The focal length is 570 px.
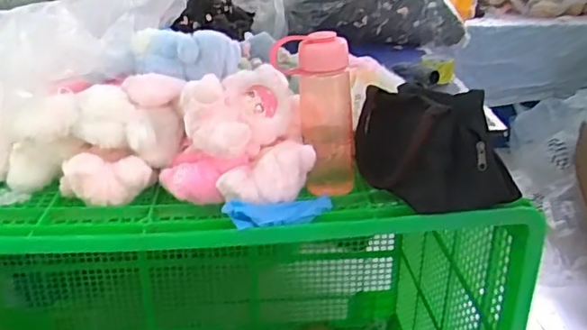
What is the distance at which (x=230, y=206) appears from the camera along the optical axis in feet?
2.368

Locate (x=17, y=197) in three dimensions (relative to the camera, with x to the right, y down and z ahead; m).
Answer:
(-0.399, 0.046, 0.829)

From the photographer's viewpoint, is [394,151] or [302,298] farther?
[302,298]

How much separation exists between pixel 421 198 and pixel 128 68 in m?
0.475

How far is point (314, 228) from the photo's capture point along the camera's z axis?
2.399 feet

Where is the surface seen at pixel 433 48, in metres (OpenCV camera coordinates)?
(0.490, -0.408, 2.006)

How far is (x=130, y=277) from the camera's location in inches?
54.79

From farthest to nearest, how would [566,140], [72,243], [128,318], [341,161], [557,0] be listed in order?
[557,0]
[566,140]
[128,318]
[341,161]
[72,243]

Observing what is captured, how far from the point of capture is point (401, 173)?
2.530 feet

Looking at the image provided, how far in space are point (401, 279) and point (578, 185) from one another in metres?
0.958

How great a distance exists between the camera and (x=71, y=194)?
0.799 m

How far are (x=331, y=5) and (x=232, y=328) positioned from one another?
3.521 ft

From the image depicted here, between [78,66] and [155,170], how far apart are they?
0.598ft

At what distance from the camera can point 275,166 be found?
29.08 inches

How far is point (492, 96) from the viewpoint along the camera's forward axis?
2.696m

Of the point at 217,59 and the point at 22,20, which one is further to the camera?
the point at 217,59

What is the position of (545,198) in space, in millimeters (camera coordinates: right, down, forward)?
(867, 116, 1975)

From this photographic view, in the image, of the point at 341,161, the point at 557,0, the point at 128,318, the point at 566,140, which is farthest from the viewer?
the point at 557,0

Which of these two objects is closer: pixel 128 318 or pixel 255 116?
pixel 255 116

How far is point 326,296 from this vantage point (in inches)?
58.20

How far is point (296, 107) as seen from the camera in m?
0.843

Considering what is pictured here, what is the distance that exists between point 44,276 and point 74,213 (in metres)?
0.716

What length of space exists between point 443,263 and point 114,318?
823mm
